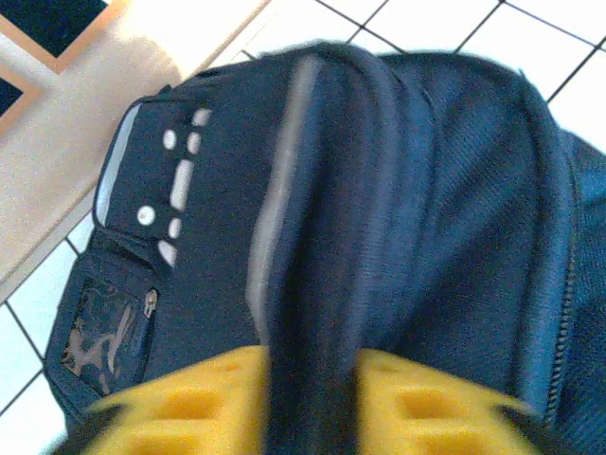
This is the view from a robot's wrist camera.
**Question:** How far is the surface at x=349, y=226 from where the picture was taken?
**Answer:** approximately 9.3cm

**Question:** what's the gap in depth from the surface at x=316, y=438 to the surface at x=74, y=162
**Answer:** approximately 32.6cm

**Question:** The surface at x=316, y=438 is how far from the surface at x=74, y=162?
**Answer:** approximately 43.4cm

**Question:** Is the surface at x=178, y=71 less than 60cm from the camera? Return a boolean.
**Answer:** true

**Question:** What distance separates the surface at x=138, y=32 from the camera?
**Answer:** approximately 37.6cm

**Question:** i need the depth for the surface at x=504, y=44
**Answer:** approximately 36.6cm

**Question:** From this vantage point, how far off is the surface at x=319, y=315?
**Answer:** approximately 9.5cm

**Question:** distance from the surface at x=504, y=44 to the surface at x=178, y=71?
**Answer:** approximately 35.0cm

